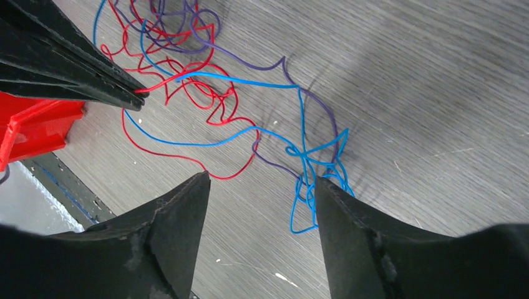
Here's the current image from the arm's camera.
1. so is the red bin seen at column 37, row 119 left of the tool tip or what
yes
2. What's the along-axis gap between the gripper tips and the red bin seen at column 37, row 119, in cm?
14.1 cm
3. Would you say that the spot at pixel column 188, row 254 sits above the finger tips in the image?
no
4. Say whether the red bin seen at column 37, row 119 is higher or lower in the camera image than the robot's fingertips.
higher
